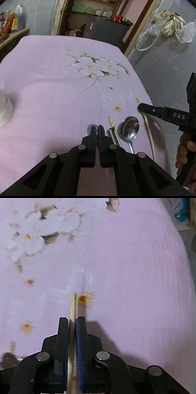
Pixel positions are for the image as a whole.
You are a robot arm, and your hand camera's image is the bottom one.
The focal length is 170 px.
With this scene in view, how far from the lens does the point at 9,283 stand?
192 mm

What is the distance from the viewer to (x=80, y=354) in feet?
0.285

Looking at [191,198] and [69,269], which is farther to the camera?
[191,198]

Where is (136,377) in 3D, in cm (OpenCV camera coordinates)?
(2.0, 3.9, 7.5)

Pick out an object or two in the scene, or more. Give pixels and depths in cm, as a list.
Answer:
- pale chopstick (72, 306): 13.5 cm

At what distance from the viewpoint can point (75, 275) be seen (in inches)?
6.10

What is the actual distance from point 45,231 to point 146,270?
148 millimetres

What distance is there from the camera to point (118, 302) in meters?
0.129

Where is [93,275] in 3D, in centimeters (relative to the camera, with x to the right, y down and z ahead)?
(-0.4, -1.7, 14.7)

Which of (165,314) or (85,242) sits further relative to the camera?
(85,242)

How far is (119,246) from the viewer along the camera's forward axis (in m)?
0.151

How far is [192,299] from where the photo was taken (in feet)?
0.385

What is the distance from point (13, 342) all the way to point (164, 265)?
15.6cm

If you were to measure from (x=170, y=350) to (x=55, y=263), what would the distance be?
0.135 m

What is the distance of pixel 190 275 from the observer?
126mm

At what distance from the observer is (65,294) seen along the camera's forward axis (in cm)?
15.0

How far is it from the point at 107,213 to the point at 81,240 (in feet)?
0.143

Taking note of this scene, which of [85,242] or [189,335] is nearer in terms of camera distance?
[189,335]
